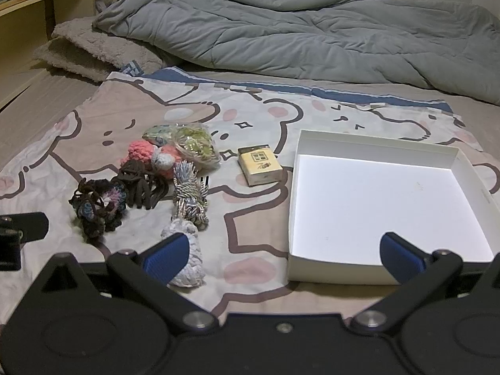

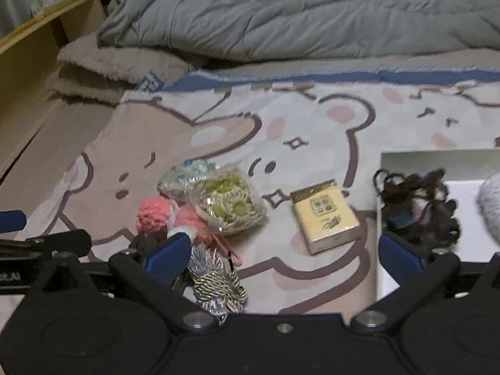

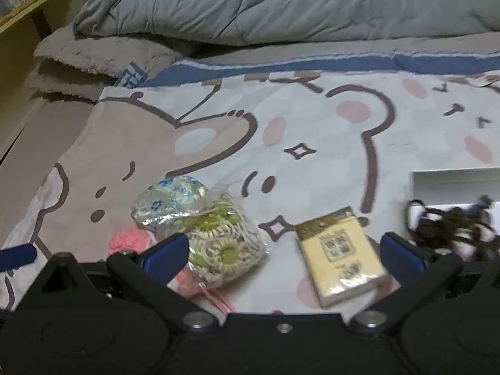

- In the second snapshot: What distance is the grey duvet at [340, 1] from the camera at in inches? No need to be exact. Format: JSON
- {"answer_in": 27}
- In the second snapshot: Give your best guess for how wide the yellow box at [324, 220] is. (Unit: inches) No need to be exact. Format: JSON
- {"answer_in": 2}
